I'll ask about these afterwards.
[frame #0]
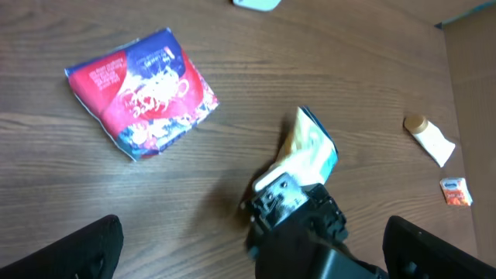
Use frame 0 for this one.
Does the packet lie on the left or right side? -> left
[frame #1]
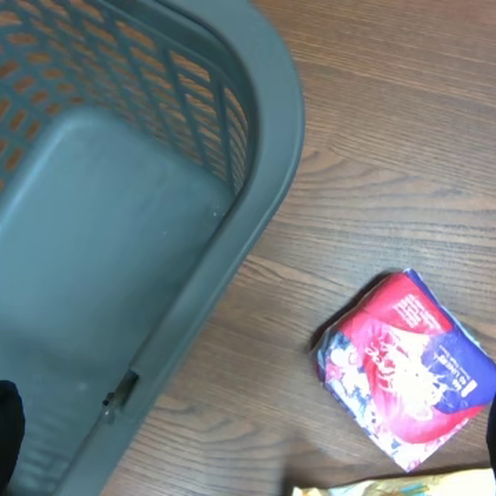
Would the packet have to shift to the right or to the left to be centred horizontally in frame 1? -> left
